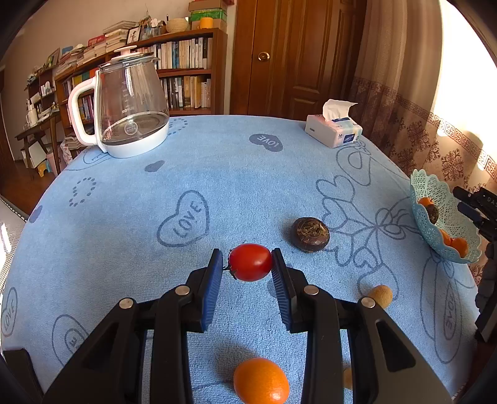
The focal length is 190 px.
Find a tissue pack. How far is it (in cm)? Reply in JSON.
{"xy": [333, 130], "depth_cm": 35.6}
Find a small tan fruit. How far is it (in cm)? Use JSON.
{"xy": [380, 296], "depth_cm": 13.4}
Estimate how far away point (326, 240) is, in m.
0.186
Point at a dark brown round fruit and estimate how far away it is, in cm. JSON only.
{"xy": [311, 234], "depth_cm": 18.4}
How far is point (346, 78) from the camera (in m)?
0.951
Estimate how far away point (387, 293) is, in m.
0.133
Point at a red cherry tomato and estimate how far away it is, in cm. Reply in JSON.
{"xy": [250, 262], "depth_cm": 11.0}
